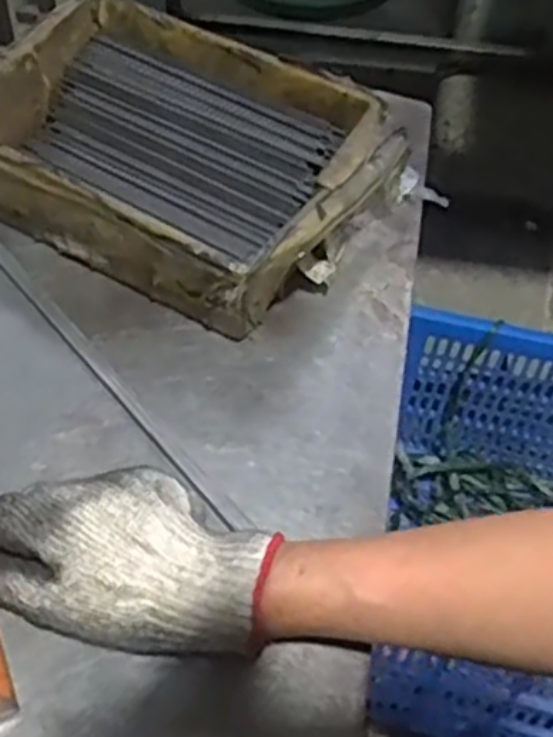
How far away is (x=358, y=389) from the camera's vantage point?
55.5cm

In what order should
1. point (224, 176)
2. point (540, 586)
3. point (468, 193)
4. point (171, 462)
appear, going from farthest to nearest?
point (468, 193) → point (224, 176) → point (171, 462) → point (540, 586)

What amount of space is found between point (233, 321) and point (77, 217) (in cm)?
11.5

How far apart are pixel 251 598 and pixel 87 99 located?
1.249 feet

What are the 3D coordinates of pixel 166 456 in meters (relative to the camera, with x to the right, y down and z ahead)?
(-0.062, 0.049, 0.514)

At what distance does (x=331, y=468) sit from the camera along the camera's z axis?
0.523 metres

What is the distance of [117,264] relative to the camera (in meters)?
0.573

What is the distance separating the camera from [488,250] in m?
1.548

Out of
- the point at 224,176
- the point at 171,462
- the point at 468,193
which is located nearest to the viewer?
the point at 171,462

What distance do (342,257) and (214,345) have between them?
0.111 metres

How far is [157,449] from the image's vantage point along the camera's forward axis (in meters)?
0.517

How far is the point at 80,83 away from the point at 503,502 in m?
0.874

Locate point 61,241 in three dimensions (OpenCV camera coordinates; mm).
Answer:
(-140, -83, 588)

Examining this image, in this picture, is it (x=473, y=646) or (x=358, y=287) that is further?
(x=358, y=287)

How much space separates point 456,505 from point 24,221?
0.842m

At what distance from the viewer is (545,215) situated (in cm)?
155.1

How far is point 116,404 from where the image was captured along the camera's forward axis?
0.535 metres

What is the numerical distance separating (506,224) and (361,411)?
107.7cm

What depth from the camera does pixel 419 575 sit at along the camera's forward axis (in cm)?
42.1

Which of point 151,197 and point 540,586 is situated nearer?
point 540,586

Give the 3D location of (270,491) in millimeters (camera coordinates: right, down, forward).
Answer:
(-4, 68, 513)

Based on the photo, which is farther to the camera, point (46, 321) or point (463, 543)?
point (46, 321)

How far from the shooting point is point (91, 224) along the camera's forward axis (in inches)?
21.59
